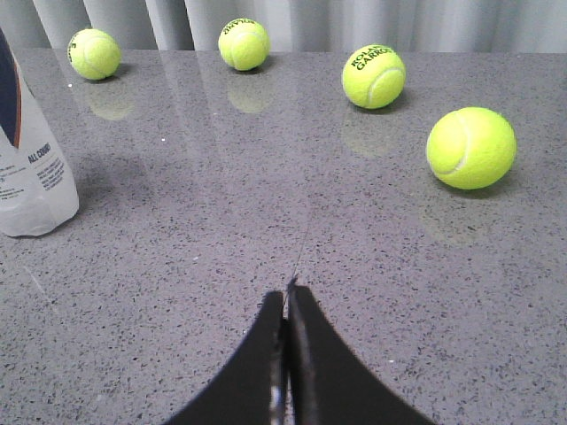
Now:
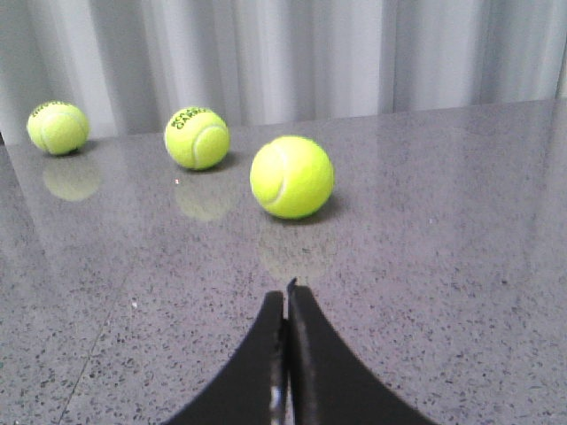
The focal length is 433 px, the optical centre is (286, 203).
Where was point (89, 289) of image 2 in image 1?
[282, 228]
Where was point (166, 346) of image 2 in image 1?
[345, 297]
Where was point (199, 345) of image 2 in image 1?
[372, 303]
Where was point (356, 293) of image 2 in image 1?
[517, 288]
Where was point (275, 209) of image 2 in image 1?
[448, 179]
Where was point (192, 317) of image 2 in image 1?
[365, 275]
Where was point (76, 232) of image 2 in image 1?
[266, 165]
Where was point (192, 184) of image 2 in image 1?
[362, 126]
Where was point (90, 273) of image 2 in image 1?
[282, 212]
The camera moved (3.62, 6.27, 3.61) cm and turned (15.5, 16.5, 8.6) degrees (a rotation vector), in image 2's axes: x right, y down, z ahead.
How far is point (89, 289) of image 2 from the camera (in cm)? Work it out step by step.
In image 1: (282, 228)
Lens distortion: small
Without the rotation = (282, 228) rotated by (-15.5, -16.5, -8.6) degrees = (163, 365)
Shift in y = 365 - 289 = 76 px
Pixels from centre = 365 - 203 = 162 px
Depth = (focal length × move down - pixels from centre × move ahead) / shift = (433 × 6.27 - 162 × 3.61) / 76 = (2714.91 - 584.82) / 76 = 2130.09 / 76 = 28.0 cm
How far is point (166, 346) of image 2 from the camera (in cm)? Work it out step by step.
In image 1: (345, 297)
Lens distortion: small
Without the rotation = (345, 297) rotated by (-15.5, -16.5, -8.6) degrees = (243, 429)
Shift in y = 429 - 346 = 83 px
Pixels from centre = 429 - 203 = 226 px
Depth = (focal length × move down - pixels from centre × move ahead) / shift = (433 × 6.27 - 226 × 3.61) / 83 = (2714.91 - 815.86) / 83 = 1899.05 / 83 = 22.9 cm
